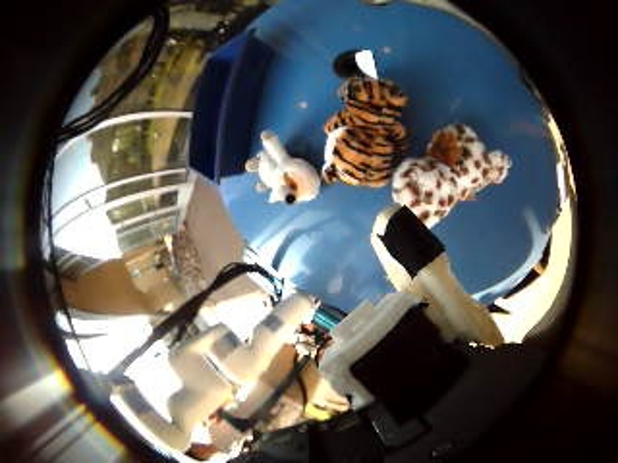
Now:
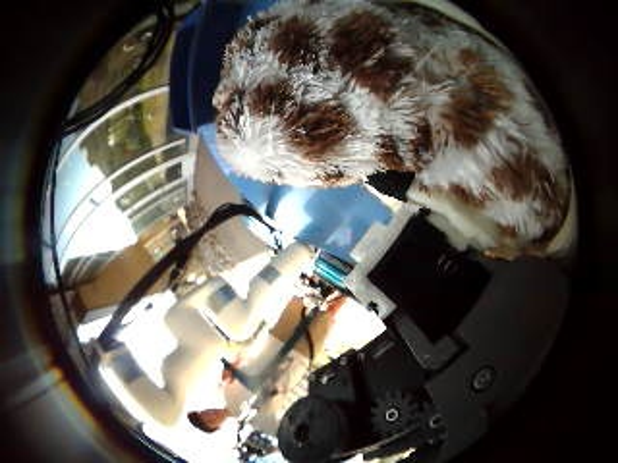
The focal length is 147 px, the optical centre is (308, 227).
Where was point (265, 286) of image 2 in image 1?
[268, 334]
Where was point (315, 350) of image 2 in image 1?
[308, 396]
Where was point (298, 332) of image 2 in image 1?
[288, 379]
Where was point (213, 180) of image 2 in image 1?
[207, 215]
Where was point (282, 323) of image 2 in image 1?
[272, 369]
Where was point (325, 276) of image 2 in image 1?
[322, 325]
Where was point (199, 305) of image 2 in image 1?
[204, 351]
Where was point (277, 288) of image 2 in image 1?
[280, 336]
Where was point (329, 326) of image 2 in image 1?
[320, 373]
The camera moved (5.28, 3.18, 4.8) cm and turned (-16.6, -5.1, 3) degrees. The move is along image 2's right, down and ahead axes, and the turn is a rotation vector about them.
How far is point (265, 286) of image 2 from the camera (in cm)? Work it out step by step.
Same point in image 1: (268, 334)
Lens distortion: too large to triangulate
Depth by eye: about 35.3 cm
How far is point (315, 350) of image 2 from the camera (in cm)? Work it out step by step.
Same point in image 1: (308, 396)
Lens distortion: too large to triangulate
Depth by eye: about 71.7 cm
